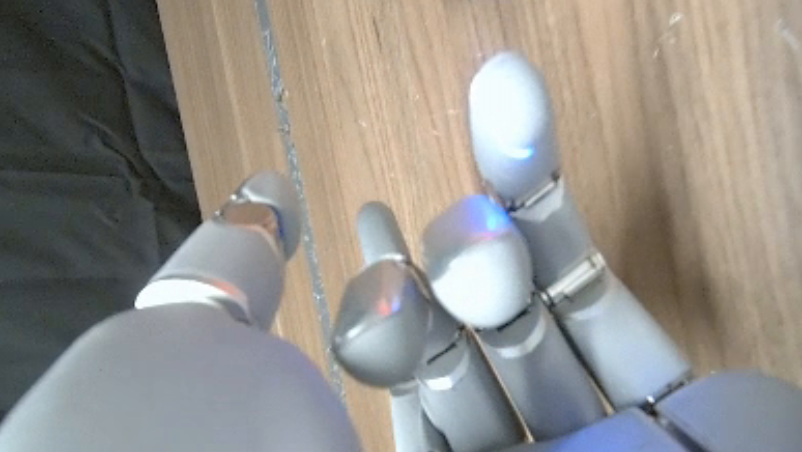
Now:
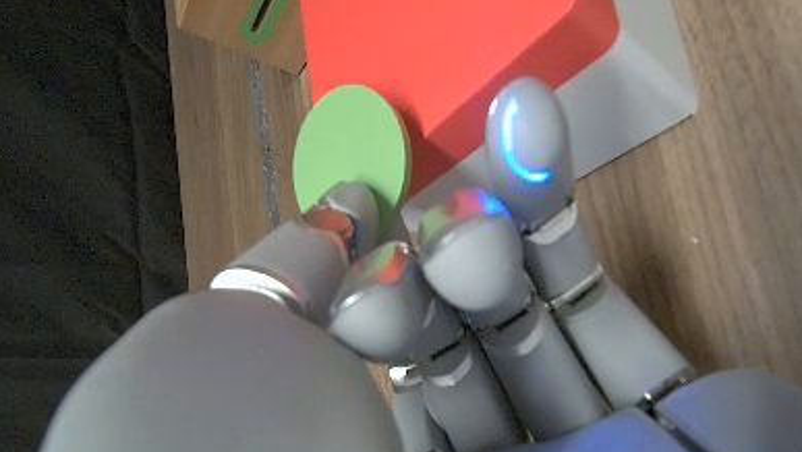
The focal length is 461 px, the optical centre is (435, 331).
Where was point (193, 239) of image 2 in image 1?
[175, 43]
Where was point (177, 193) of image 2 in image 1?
out of view
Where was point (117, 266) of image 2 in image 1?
[97, 74]
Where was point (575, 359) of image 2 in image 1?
moved
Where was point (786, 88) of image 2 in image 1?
out of view
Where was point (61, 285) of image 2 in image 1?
[42, 93]
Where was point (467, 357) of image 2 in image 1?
moved
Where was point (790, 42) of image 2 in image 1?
out of view
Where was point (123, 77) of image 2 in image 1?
out of view
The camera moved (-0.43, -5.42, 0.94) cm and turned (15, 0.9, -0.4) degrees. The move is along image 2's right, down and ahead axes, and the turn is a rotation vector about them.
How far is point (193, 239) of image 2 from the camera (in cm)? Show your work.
Same point in image 1: (175, 43)
Lens distortion: small, but non-square pixels can throw off triangulation
Depth ≈ 58.7 cm
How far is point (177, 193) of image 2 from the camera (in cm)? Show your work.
Same point in image 1: out of view, so can't triangulate
Depth ≈ 62.8 cm
